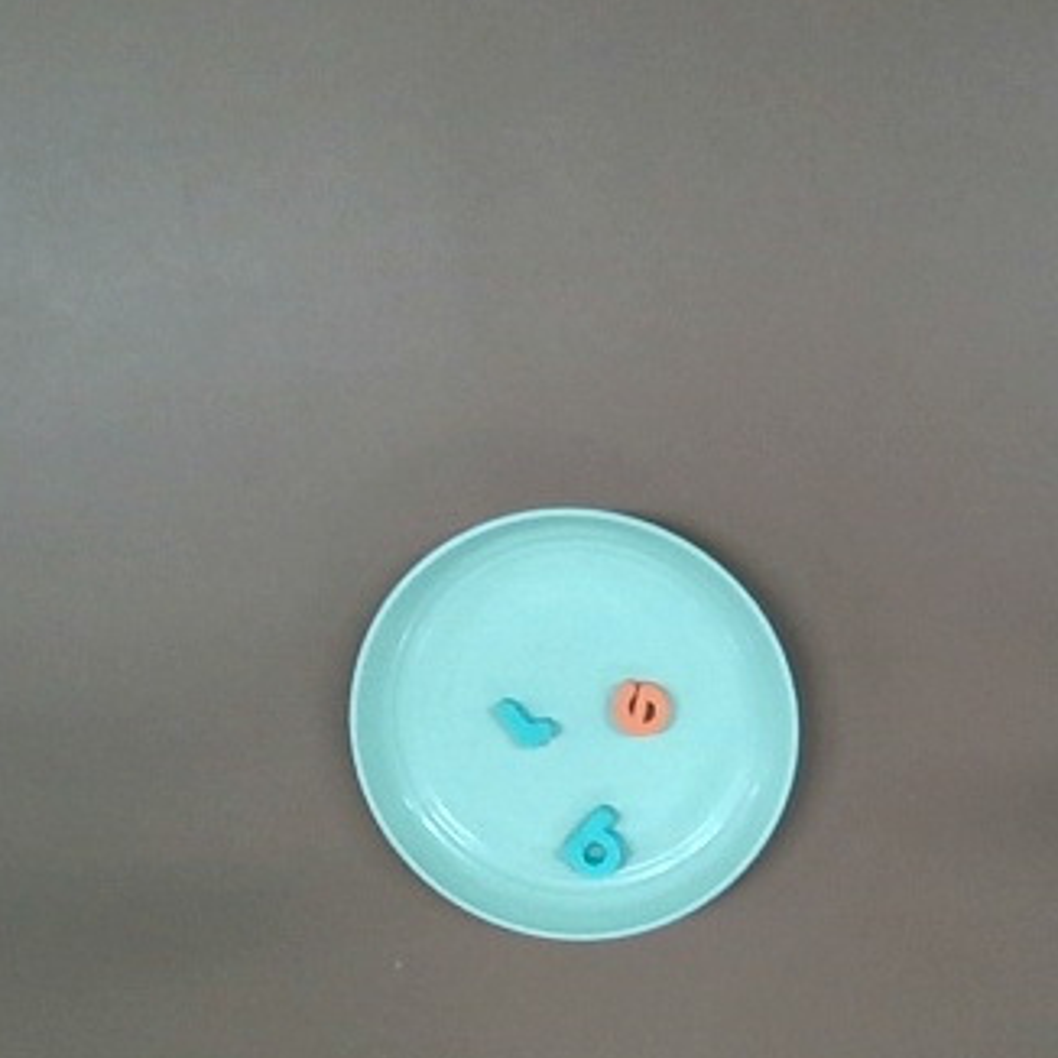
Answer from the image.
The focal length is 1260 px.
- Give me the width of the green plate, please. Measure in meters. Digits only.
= 0.200
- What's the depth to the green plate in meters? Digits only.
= 0.578
